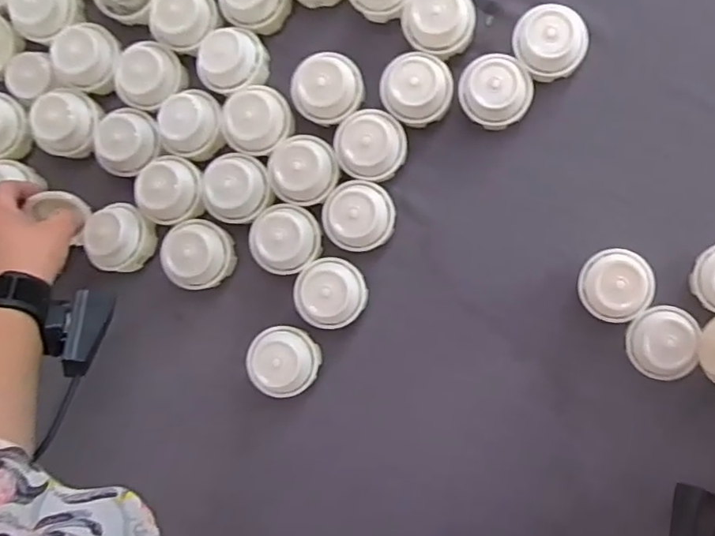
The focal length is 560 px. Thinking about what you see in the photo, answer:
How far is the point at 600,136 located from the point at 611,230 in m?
0.09

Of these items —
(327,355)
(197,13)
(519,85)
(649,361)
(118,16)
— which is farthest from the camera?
(118,16)

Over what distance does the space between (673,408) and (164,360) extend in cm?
46.9

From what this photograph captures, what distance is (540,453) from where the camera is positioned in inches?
20.32

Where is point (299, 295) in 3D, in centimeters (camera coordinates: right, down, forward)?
(-5.0, 2.7, 53.7)

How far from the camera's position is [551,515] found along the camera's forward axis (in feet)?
1.69

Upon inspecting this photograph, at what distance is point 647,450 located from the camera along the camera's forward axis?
46.4 centimetres

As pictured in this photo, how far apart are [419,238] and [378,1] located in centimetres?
22.2

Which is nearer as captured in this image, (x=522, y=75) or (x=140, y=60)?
(x=522, y=75)

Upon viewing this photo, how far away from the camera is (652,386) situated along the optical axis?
461 mm

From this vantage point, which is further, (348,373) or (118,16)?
(118,16)

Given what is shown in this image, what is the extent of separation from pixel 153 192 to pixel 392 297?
25.6 centimetres

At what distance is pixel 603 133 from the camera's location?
0.49 meters

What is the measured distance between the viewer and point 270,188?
56.5 cm

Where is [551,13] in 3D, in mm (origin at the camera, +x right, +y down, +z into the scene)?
(174, -227, 483)

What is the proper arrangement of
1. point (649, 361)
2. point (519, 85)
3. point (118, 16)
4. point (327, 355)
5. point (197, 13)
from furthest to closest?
point (118, 16)
point (197, 13)
point (327, 355)
point (519, 85)
point (649, 361)

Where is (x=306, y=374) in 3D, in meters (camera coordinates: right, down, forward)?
(-0.043, 0.099, 0.529)

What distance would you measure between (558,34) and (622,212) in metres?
0.17

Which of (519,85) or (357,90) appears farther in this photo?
(357,90)

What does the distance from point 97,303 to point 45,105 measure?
0.23 metres

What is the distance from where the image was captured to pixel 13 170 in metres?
0.68

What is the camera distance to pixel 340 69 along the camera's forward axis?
21.05 inches

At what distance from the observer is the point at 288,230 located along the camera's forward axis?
1.763 ft
